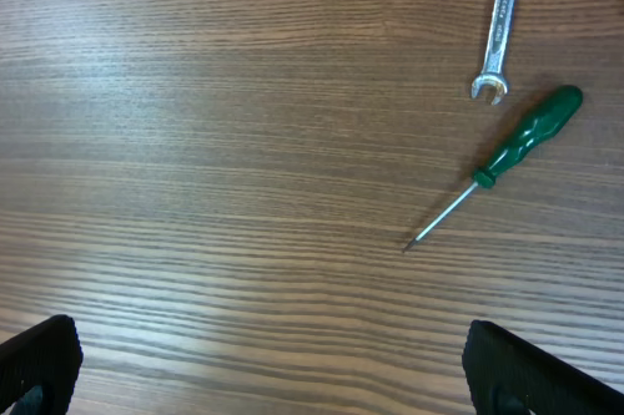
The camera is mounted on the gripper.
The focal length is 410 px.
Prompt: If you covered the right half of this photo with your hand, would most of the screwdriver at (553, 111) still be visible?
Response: no

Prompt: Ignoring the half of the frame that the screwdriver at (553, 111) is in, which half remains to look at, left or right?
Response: left

